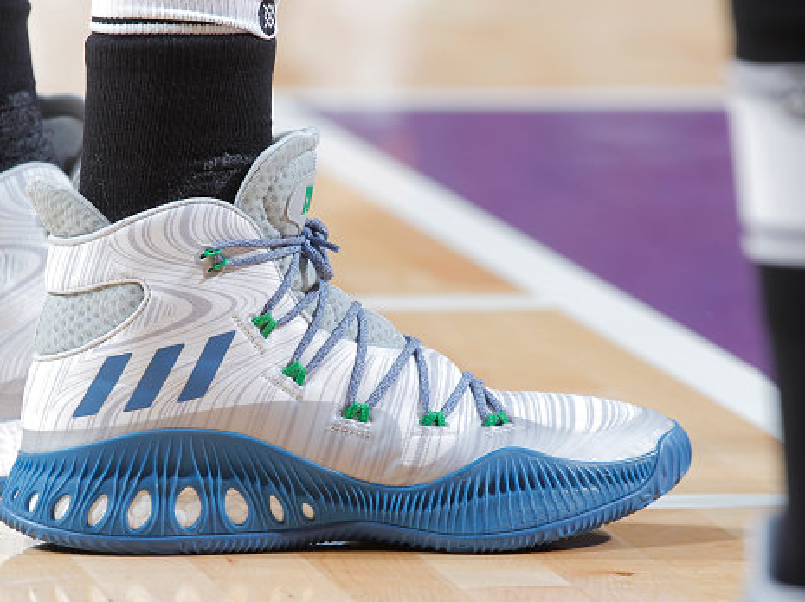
- How far away from the viewer does point [419, 398] sit (feet)?
= 4.1
- How far off is point [734, 526] from whoever took this picture (feet)?
= 4.3
- Out of point [757, 118] and the blue speckled shoelace at [357, 312], which one is the farther away?
= blue speckled shoelace at [357, 312]
- Range to the black ankle sock at [173, 118] (feet)?
= 4.0
